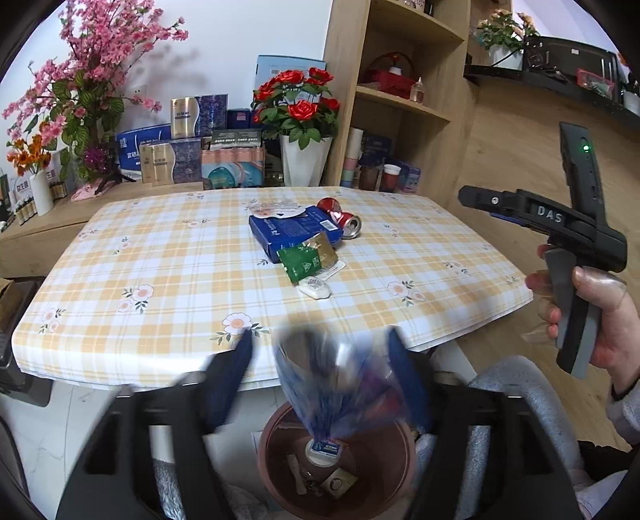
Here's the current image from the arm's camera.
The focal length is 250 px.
Say which is more distant from the camera: pixel column 490, row 210 or pixel column 364, row 269.
Answer: pixel column 364, row 269
Quick one: how much further out is pixel column 406, row 192 than pixel column 330, row 223?
Answer: 49.7 cm
For pixel column 176, row 137 and pixel column 132, row 357, whose distance to the camera is larger?
Answer: pixel column 176, row 137
Where along the depth axis is pixel column 402, row 155, counting from the camera?
Answer: 103.5 cm
